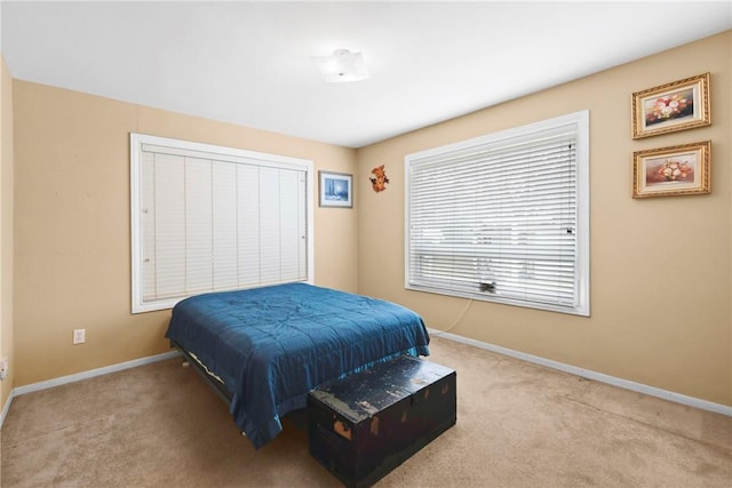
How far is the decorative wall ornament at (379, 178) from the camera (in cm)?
461.3
